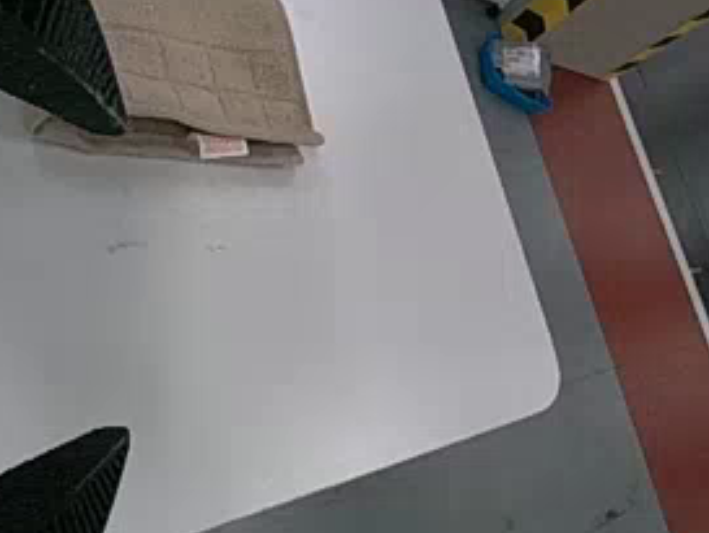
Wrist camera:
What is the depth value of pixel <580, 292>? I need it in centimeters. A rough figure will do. About 202cm
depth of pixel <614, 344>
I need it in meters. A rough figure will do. About 2.03m
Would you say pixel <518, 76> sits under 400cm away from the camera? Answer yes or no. Yes
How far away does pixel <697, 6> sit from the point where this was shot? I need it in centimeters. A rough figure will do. About 233cm
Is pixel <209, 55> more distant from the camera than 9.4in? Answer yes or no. Yes
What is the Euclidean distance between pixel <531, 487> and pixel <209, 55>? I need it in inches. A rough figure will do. About 60in
